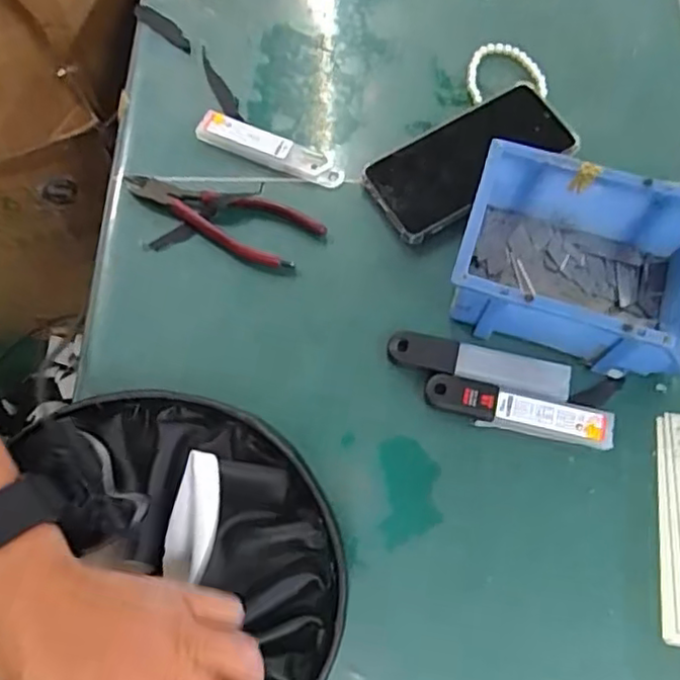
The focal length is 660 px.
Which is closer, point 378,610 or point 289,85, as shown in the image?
point 378,610

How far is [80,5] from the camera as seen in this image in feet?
2.16

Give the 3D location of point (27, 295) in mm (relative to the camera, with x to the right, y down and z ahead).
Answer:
(-452, -64, 951)

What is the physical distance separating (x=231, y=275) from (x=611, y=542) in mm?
332

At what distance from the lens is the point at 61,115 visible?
0.75 m

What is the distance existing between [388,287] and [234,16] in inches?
12.16

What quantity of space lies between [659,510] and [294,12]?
1.693 feet

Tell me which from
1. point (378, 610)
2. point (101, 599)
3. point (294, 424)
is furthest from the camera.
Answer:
point (294, 424)

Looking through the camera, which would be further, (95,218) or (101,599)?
(95,218)

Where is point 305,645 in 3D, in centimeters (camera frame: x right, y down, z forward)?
(-1.9, 16.7, 36.0)

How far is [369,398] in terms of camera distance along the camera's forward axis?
1.544 feet

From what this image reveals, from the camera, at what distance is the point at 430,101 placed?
1.859ft

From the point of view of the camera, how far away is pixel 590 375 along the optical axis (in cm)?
47.4

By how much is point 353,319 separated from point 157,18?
34.8 cm

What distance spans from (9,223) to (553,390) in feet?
2.42

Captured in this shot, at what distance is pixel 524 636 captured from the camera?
0.41 m

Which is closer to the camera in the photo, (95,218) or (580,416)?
(580,416)

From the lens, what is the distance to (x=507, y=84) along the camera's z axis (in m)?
0.56

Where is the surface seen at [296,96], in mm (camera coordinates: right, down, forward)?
(-38, -213, 573)

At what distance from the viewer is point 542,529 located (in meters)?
0.44

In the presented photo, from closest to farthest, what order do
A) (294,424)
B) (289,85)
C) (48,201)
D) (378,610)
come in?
(378,610) → (294,424) → (289,85) → (48,201)

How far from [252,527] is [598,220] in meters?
0.33

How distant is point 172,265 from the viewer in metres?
0.51
